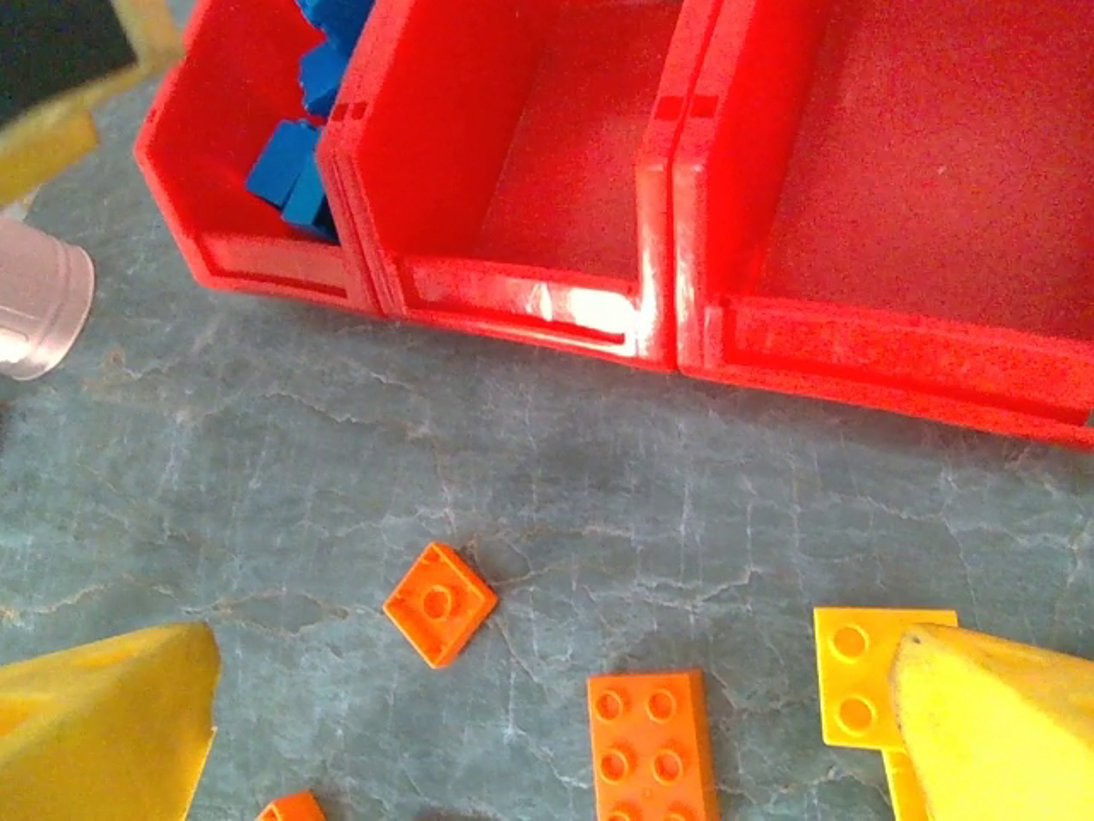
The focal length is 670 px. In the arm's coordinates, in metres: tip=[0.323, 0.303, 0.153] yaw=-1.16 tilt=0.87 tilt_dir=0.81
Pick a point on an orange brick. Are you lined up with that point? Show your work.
Orange brick: at (438, 606)
Where the gripper would land, going straight down: (737, 641)
Offset right in the picture ≈ -0.104 m
Offset up in the picture ≈ 0.012 m
Picture right, in the arm's axes = (cos(yaw), sin(yaw)) = (cos(-1.16), sin(-1.16)) = (0.399, -0.917)
Picture up, in the arm's axes = (-sin(yaw), cos(yaw)) = (0.917, 0.399)
Move = offset right * picture right + offset up * picture up = -0.104 * (0.399, -0.917) + 0.012 * (0.917, 0.399) = (-0.030, 0.100) m
New position = tip + move = (0.323, 0.303) + (-0.030, 0.100) = (0.293, 0.403) m
Length of the move = sqrt((-0.030)^2 + 0.100^2) = 0.104 m
Lined up (within 0.02 m)? 0.104 >= 0.02, so no
